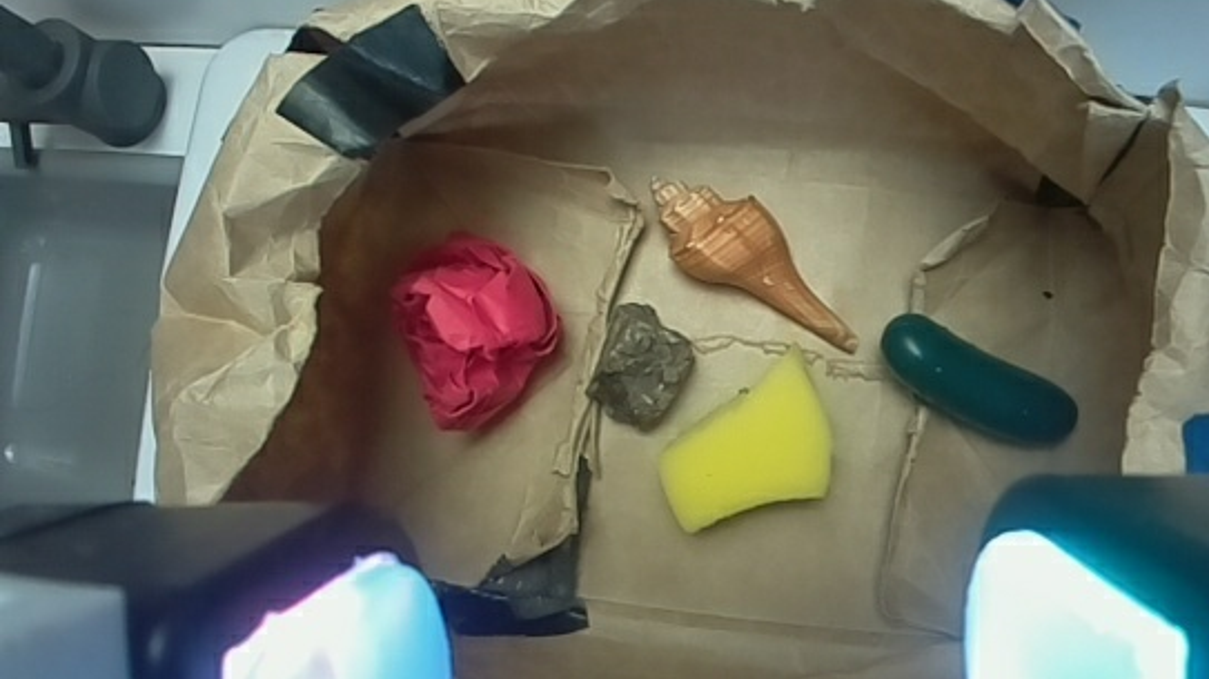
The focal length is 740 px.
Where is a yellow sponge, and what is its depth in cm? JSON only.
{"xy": [760, 450], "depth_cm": 22.3}
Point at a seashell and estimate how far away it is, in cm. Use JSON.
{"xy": [724, 243], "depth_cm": 23.5}
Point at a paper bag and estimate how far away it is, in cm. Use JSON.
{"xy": [773, 50], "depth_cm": 24.2}
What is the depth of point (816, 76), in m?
0.248
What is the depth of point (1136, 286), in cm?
18.7
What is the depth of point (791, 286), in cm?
24.7
